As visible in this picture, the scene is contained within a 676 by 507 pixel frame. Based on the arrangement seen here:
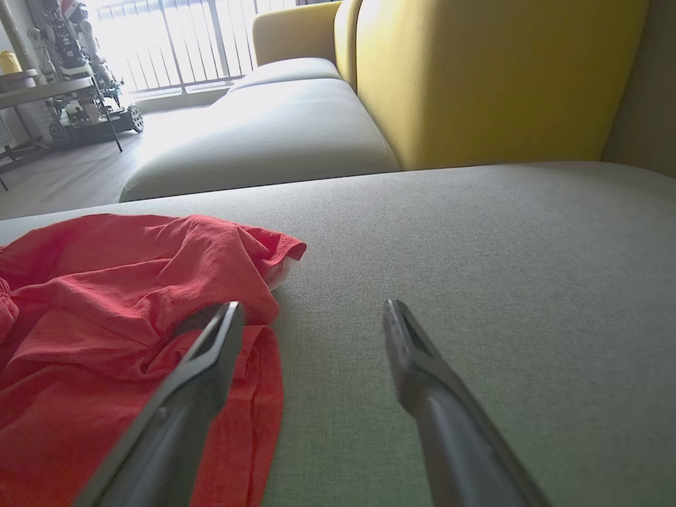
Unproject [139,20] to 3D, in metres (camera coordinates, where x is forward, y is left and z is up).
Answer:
(2.854, 1.728, 2.046)

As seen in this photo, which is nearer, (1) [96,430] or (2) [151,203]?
(1) [96,430]

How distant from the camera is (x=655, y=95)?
1.535 feet

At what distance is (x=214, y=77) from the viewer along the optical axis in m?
3.182

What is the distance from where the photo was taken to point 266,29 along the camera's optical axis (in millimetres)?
2282

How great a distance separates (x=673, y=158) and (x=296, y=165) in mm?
529

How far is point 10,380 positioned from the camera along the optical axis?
0.178 meters

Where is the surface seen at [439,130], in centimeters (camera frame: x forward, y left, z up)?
(55.9, -15.7, 19.1)

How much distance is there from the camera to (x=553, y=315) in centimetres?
22.5

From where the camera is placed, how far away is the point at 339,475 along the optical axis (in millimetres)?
157

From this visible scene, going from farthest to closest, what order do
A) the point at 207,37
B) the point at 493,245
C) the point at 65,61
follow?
the point at 207,37, the point at 65,61, the point at 493,245

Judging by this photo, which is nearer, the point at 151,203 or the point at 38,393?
the point at 38,393

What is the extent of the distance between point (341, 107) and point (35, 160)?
8.305ft

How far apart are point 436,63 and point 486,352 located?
0.457 metres

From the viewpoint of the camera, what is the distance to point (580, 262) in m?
0.268

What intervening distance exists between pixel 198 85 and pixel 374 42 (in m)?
2.893

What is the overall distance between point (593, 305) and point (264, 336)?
20.6 cm

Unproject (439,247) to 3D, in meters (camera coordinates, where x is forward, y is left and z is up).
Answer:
(0.294, -0.083, 0.005)

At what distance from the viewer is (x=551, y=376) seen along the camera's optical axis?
0.191 metres

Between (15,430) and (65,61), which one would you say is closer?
(15,430)

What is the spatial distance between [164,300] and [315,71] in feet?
5.341

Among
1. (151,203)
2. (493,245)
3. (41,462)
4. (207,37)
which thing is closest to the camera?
(41,462)

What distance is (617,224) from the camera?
31.0cm
